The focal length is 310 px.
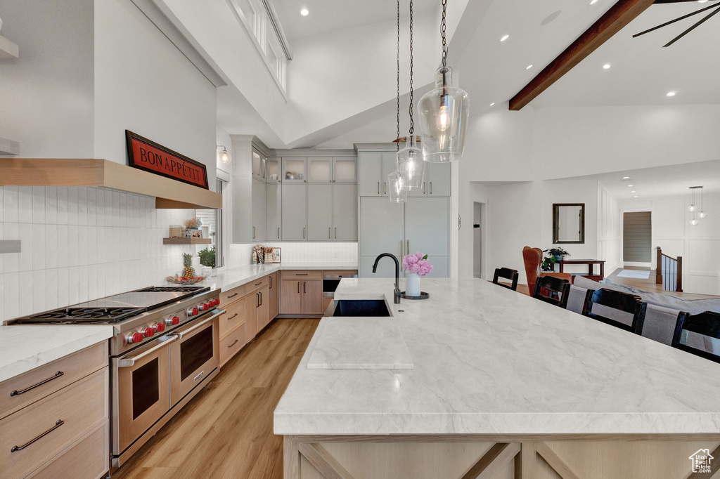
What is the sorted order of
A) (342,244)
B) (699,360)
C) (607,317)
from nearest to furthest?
(699,360) → (607,317) → (342,244)

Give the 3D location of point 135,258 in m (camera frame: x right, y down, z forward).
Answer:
(-1.81, 0.15, 2.53)

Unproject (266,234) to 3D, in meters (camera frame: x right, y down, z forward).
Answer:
(-1.52, -0.09, 5.10)

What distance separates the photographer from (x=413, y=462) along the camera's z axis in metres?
0.85

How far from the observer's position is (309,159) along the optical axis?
518 cm

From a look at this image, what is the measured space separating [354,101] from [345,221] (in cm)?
182

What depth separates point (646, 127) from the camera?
625 centimetres

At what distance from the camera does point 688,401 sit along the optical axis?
80 cm

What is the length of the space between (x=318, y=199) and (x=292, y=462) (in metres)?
4.55

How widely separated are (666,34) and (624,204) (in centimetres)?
812

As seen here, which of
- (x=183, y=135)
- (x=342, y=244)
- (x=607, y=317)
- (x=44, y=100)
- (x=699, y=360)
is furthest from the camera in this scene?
(x=342, y=244)

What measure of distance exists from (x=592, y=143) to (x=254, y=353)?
7679 millimetres

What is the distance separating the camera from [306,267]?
192 inches

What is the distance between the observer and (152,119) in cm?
206

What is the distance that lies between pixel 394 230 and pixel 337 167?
143 cm

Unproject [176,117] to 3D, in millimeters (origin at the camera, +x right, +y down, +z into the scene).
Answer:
(-1349, -895, 2309)

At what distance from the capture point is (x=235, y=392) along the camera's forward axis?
267 cm

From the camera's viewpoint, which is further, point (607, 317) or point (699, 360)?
point (607, 317)

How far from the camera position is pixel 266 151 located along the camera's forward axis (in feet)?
16.4

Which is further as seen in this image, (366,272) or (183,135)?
(366,272)

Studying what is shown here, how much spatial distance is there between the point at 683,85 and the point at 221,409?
27.1 ft

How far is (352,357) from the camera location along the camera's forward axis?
108 cm

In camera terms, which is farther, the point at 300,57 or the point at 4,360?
the point at 300,57
